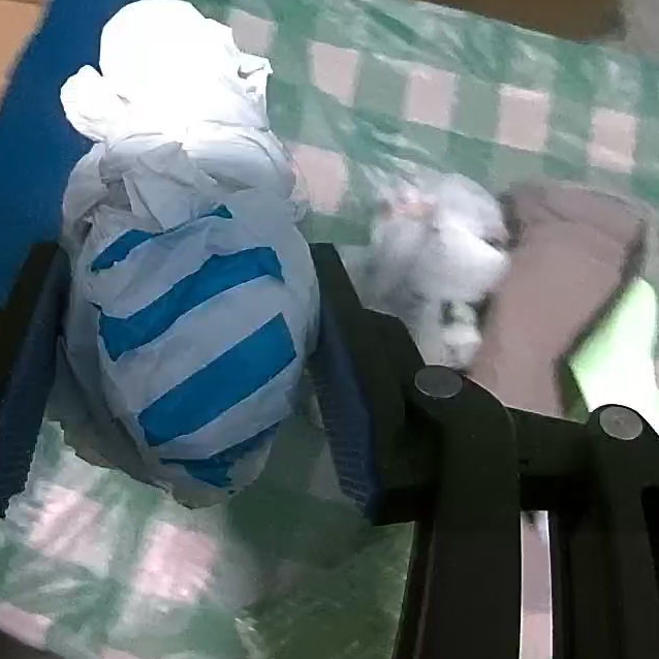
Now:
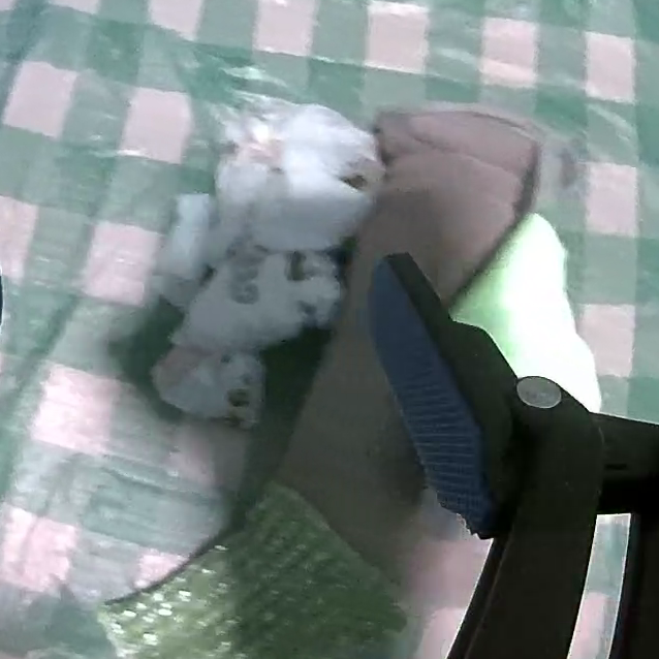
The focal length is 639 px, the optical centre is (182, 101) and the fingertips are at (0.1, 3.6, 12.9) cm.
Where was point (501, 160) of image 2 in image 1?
[614, 233]
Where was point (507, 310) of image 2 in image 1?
[609, 361]
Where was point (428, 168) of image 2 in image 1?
[556, 237]
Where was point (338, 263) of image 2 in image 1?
[477, 313]
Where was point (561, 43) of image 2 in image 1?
[654, 134]
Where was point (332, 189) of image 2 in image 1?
[477, 249]
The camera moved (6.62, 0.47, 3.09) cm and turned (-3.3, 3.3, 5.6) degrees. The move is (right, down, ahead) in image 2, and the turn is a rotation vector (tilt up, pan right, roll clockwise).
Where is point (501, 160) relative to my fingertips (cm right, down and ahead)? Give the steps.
Match in image 1: (614, 233)
Lens distortion: too large to triangulate
Depth by eye ≈ 22.2 cm
Right of the camera ≈ 12.2 cm
Down from the camera ≈ 2.3 cm
Offset = (right, down, depth) − fingertips = (12.2, 2.3, 22.2) − (0.1, 3.6, 12.9) = (12.1, -1.3, 9.3) cm
If I closed now, would that point be between the fingertips? no
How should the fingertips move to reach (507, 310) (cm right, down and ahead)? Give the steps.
Match in image 1: (609, 361)
Lens distortion: too large to triangulate
Depth by eye ≈ 18.3 cm
Right of the camera ≈ 10.7 cm
Down from the camera ≈ 6.9 cm
Offset = (right, down, depth) − fingertips = (10.7, 6.9, 18.3) − (0.1, 3.6, 12.9) = (10.6, 3.3, 5.4) cm
If I closed now, would that point be between the fingertips? no
